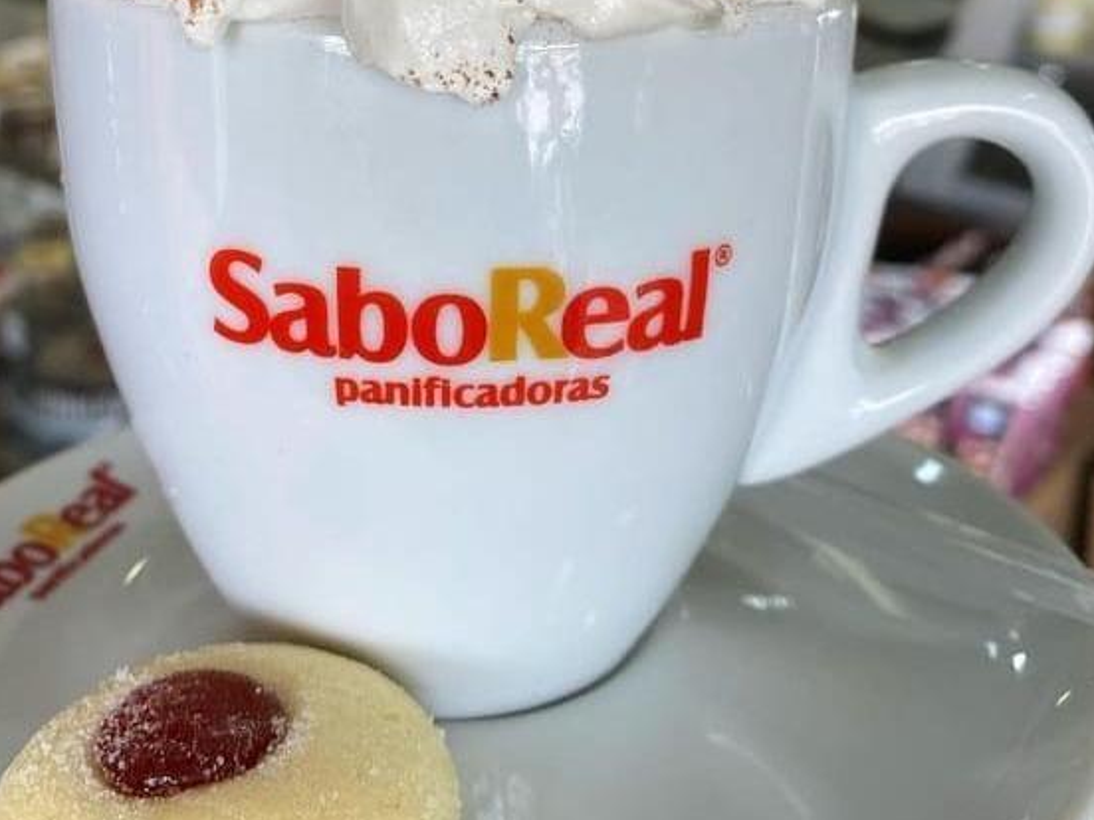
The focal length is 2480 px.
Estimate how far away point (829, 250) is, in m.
0.275
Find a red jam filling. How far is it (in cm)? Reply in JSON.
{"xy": [187, 733], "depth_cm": 23.3}
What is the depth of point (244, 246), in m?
0.243
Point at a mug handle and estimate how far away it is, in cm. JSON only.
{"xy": [987, 311], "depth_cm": 27.9}
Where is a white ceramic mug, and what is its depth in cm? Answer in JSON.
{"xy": [520, 309], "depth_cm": 24.1}
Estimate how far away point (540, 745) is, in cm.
26.1
